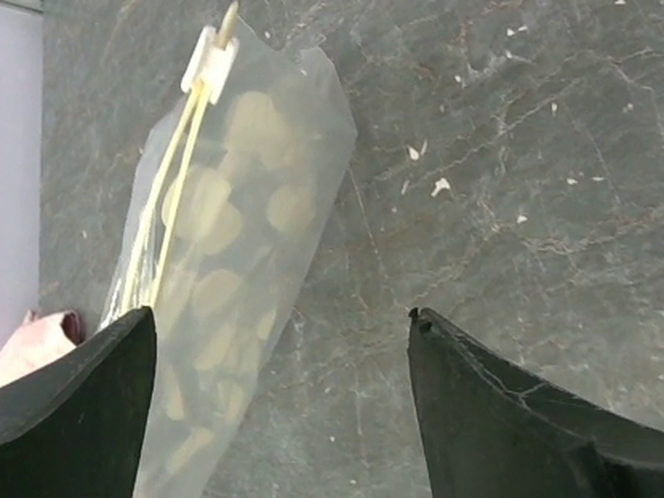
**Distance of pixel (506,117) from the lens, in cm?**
28.4

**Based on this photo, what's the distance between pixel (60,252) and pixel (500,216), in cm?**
55.4

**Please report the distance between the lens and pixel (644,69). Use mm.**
242

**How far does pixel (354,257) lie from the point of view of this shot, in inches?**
13.7

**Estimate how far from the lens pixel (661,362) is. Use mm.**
233

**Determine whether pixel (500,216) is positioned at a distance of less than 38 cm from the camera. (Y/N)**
Y.

